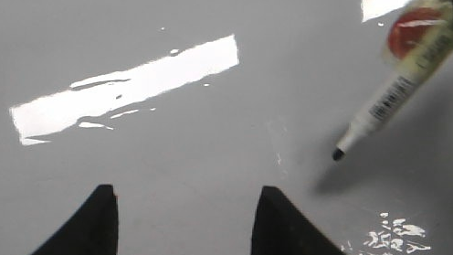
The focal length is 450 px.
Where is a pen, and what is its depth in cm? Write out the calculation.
Location: (439, 15)
Edges: (387, 40), (429, 78)
Apparent size = sqrt((429 - 387)**2 + (78 - 40)**2) = 57 px
Physical size ~ 2.9 cm
Distance from the camera = focal length * physical size / apparent size = 450 * 2.9 / 57 = 22.9 cm
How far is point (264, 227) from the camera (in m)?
0.102
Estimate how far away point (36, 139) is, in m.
0.241
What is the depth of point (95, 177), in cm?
24.0
